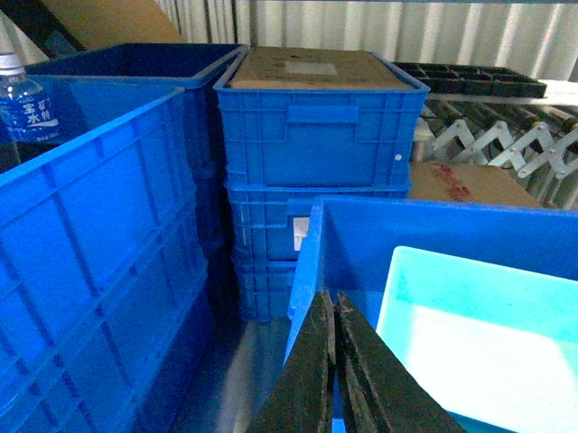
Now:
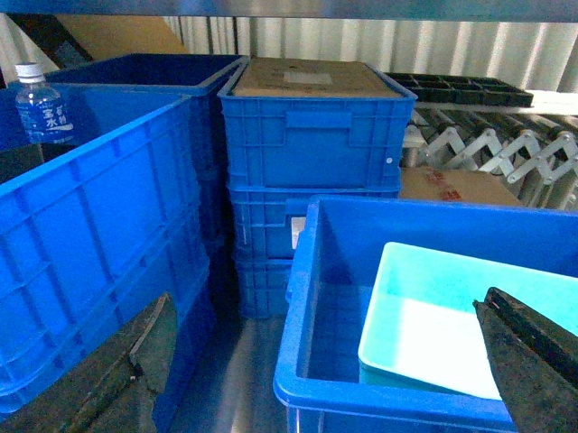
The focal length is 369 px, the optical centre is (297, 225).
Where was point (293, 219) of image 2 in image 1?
[295, 220]
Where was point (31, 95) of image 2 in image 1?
[10, 88]
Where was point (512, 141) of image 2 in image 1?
[524, 133]
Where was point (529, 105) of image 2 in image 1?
[542, 96]
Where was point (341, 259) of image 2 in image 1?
[347, 263]
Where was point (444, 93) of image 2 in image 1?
[453, 83]
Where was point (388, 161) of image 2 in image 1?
[397, 157]
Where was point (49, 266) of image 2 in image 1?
[20, 285]
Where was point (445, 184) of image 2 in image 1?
[454, 180]
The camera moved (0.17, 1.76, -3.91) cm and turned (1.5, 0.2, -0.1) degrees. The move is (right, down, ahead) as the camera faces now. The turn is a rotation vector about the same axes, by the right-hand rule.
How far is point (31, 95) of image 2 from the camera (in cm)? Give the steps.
Same point in image 1: (10, 88)
Lens distortion: small
Corrected for the turn = (10, 88) rotated by (-1.5, -0.2, 0.1) degrees = (11, 98)
Shift in x = 11 − 31 = -20 px
Pixels from centre = 11 − 297 = -286 px
Depth = (focal length × move right − pixels from centre × move ahead) ÷ shift = (369 × 0.17 − (-286) × (-3.91)) ÷ (-20) = (62.73 − 1118.26) ÷ (-20) = -1055.53 ÷ (-20) = 52.8 cm
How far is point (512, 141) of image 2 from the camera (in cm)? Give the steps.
Same point in image 1: (524, 133)
Lens distortion: small
Corrected for the turn = (524, 133) rotated by (-1.5, -0.2, 0.1) degrees = (521, 144)
Shift in x = 521 − 512 = 9 px, too small to triangulate
Depth by eye ≈ 107.2 cm
